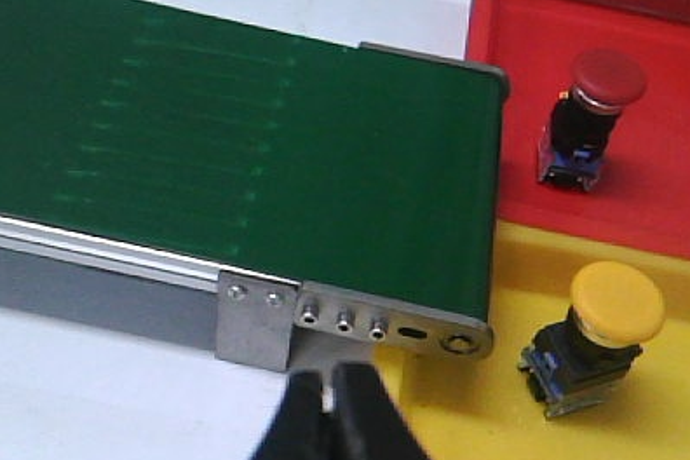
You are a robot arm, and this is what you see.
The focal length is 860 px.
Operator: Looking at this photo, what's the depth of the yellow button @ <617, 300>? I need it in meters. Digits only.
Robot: 0.345
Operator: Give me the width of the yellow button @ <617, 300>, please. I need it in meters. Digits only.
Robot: 0.036
